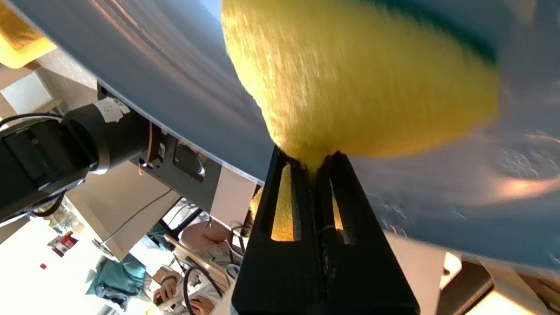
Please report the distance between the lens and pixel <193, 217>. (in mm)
It's 2108 mm away.
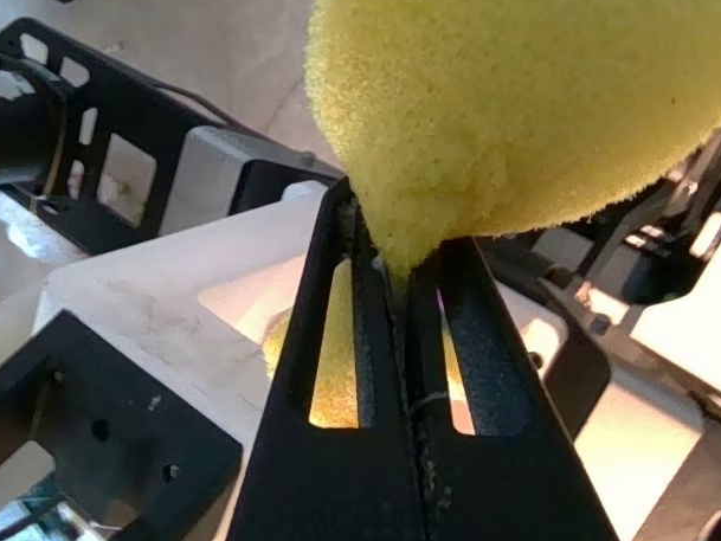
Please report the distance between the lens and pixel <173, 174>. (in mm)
It's 536 mm away.
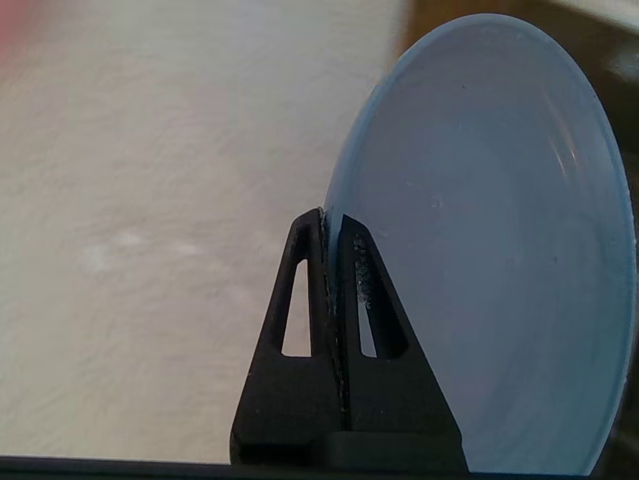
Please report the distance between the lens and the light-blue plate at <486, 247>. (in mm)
It's 197 mm away.
